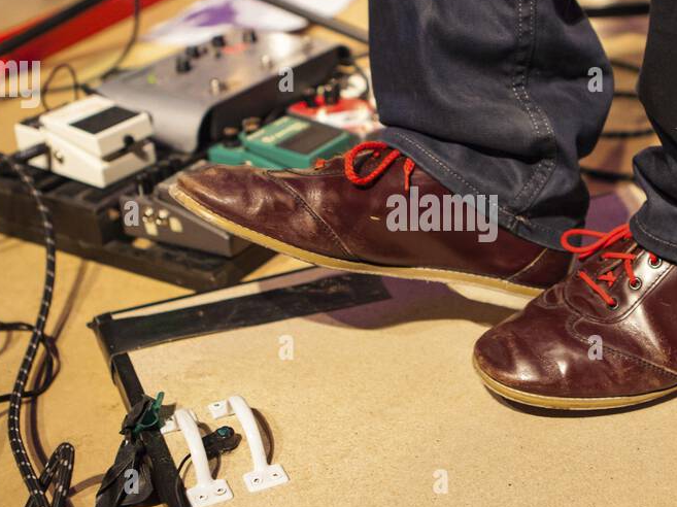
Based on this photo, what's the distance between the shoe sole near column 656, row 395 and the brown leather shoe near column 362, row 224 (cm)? 22.8 cm
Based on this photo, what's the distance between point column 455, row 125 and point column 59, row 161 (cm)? 39.9 cm
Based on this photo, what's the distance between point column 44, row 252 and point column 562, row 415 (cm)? 49.0 cm
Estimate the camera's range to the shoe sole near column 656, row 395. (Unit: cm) 82.3 cm
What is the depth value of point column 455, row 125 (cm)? 83.5 cm
